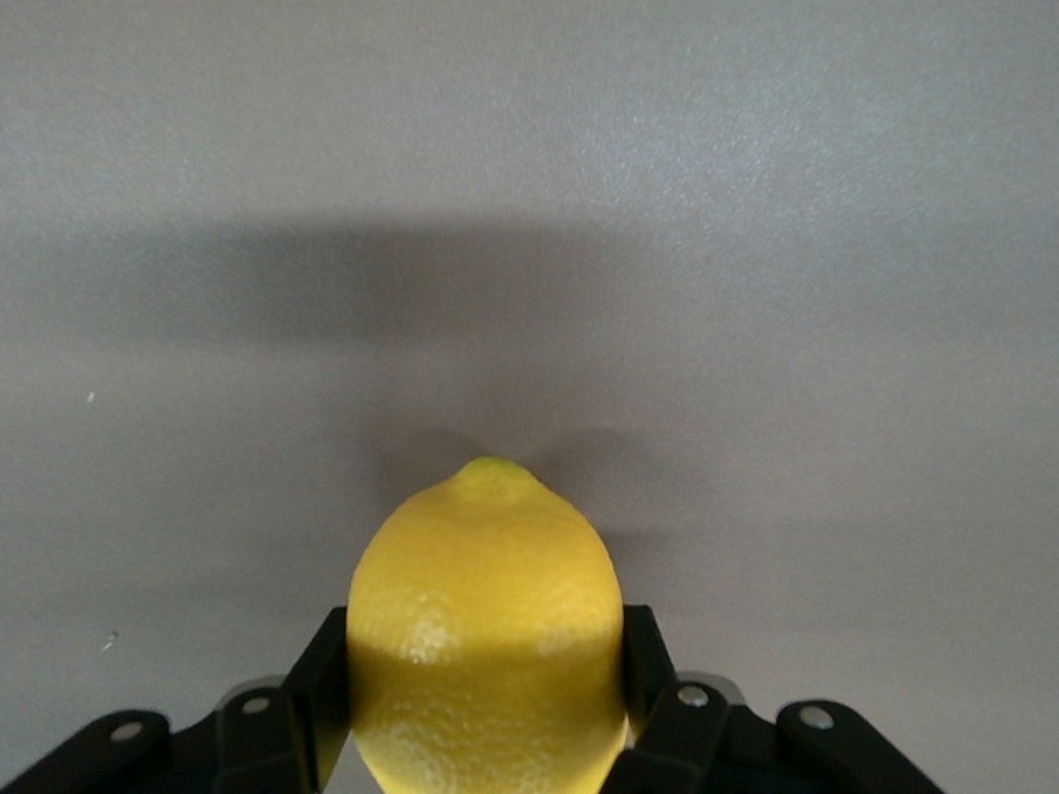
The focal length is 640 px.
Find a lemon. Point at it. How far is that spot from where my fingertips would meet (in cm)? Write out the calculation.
Where the fingertips would meet: at (491, 632), depth ≈ 16.4 cm
Lemon: at (483, 624), depth ≈ 12.1 cm
Forward = object depth − fingertip depth = 12.1 − 16.4 = -4.3 cm
Right of the fingertips ≈ 0.1 cm
Down from the fingertips ≈ -1.7 cm
Straight-line distance = √(forward² + right² + down²) = √((-4.3)² + 0.1² + (-1.7)²) = 4.6 cm
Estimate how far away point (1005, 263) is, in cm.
15.9
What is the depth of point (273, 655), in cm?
20.1
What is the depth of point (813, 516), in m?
0.181
